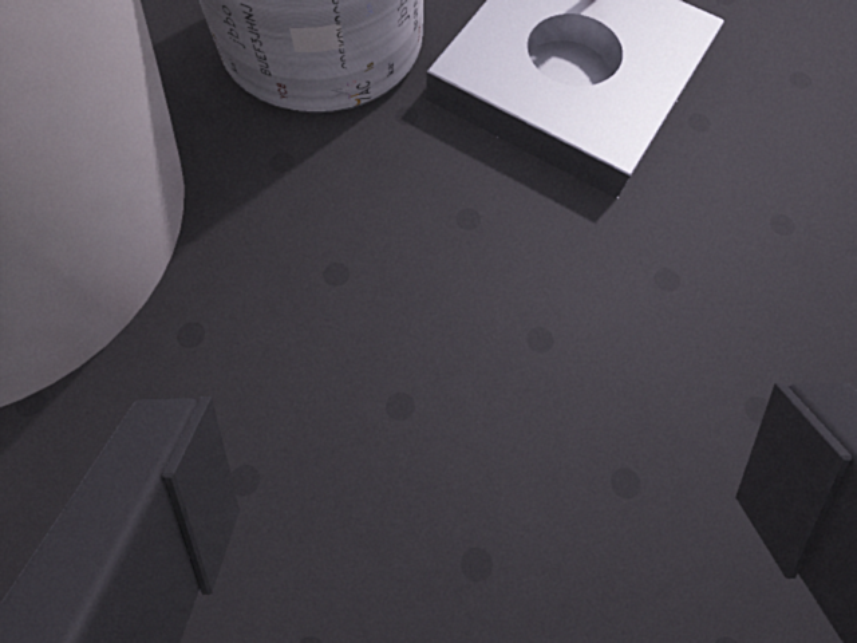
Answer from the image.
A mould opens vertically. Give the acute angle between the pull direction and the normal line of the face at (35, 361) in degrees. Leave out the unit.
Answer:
79
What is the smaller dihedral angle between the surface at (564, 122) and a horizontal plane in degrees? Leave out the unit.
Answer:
0
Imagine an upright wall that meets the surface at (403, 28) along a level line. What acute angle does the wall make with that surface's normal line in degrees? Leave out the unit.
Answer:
90
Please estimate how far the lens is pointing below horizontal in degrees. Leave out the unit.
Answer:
68
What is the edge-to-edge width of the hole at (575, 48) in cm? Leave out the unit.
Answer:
3.3
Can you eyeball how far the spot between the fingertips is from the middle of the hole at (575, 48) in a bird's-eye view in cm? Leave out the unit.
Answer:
15.4
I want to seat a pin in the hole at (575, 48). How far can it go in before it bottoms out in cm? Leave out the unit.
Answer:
1.2
